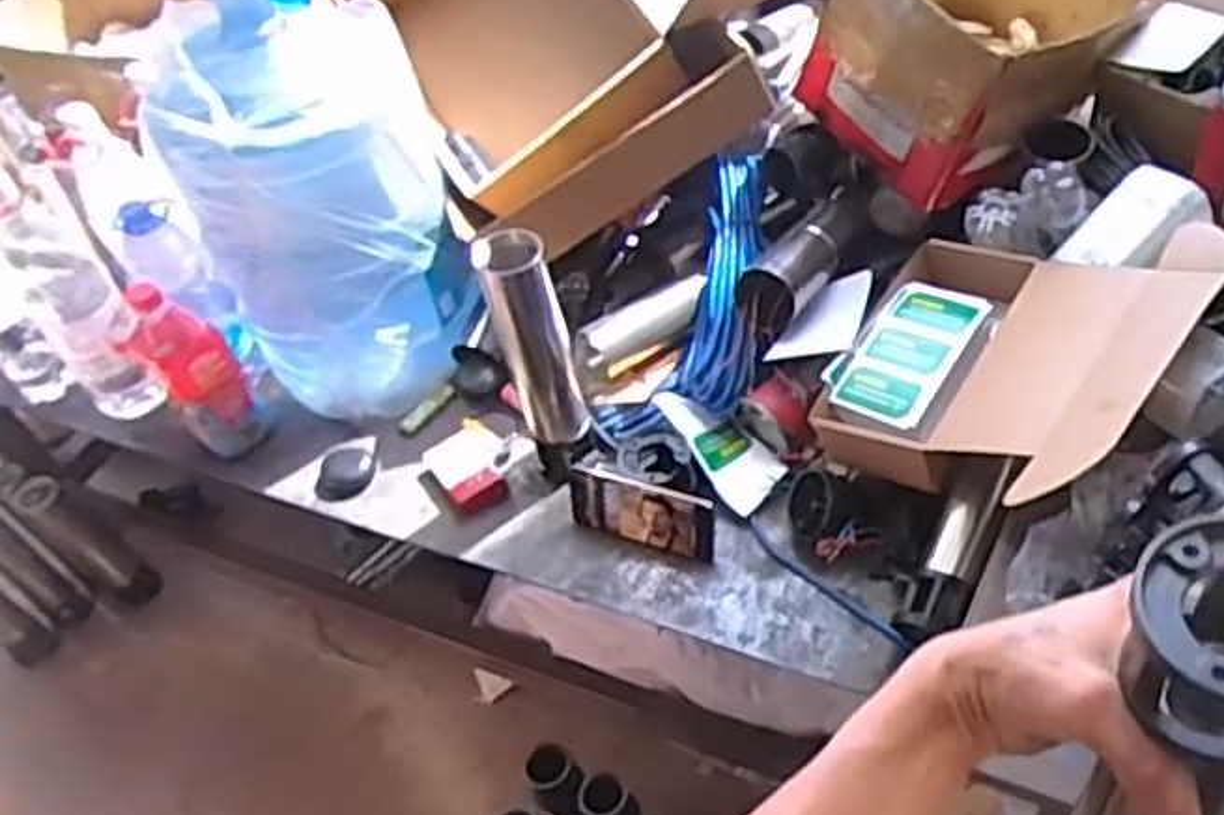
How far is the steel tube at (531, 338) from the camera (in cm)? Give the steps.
Opposite edges: (499, 228), (566, 450)
Real size ≈ 23.2 cm
Size in the image = √((566 − 499)² + (450 − 228)²) = 232 px
Focal length ≈ 1080 px
Distance from the camera = focal length × real size ÷ size in the image = 1080 × 23.2 ÷ 232 = 108.0 cm
